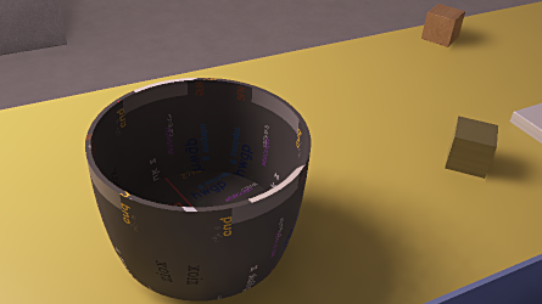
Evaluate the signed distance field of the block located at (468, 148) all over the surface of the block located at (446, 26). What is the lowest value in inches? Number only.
5.8

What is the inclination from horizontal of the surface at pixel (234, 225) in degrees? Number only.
89

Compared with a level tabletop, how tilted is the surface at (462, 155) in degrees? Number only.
90

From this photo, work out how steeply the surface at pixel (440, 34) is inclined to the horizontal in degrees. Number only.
90

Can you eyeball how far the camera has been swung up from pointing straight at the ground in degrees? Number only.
52

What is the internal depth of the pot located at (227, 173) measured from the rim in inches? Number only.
2.3

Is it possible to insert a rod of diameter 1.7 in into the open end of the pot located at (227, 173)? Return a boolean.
true

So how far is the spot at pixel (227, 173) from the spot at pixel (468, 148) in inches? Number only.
5.7

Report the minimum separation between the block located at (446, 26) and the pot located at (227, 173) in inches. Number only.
9.7

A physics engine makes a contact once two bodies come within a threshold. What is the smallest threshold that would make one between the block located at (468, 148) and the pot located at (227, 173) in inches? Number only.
4.3

